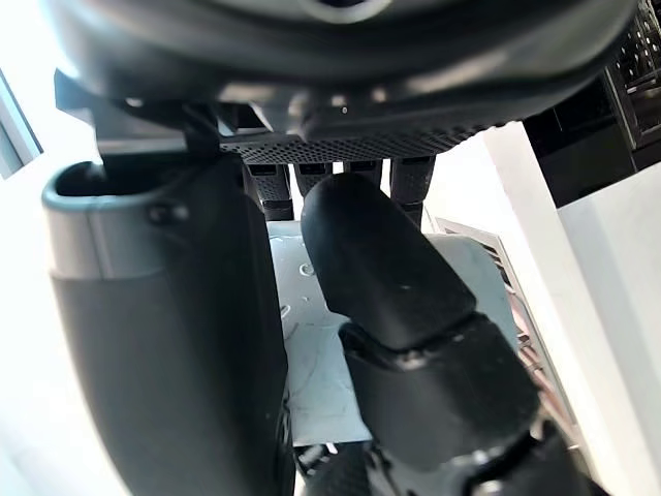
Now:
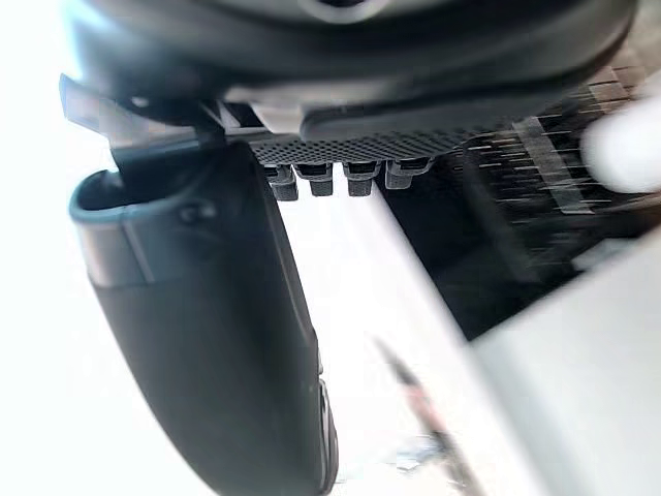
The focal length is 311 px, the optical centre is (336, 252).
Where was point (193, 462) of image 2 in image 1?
on the gripper
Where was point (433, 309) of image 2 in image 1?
[533, 160]
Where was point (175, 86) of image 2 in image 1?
on the gripper
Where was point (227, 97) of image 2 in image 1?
on the gripper
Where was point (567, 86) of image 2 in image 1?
on the gripper
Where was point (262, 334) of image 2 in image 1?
on the gripper
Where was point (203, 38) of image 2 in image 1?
on the gripper
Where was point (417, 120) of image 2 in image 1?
on the gripper
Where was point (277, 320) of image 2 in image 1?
on the gripper
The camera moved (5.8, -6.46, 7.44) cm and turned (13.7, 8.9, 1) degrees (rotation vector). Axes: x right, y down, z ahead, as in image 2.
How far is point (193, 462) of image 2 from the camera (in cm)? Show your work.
In image 1: it moves with the camera, so can't triangulate
Depth ≈ 6.3 cm
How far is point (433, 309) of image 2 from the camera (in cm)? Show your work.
In image 1: (533, 160)
Lens distortion: small
Without the rotation = (533, 160) rotated by (-13.7, -8.9, -1) degrees = (464, 238)
Parallax in y = 238 - 309 = -71 px
Pixels from centre = 238 - 252 = -14 px
Depth = (focal length × move down - pixels from centre × move ahead) / parallax = (311 × (-6.46) - (-14) × 7.44) / (-71) = (-2009.06 - (-104.16)) / (-71) = -1904.9 / (-71) = 26.8 cm
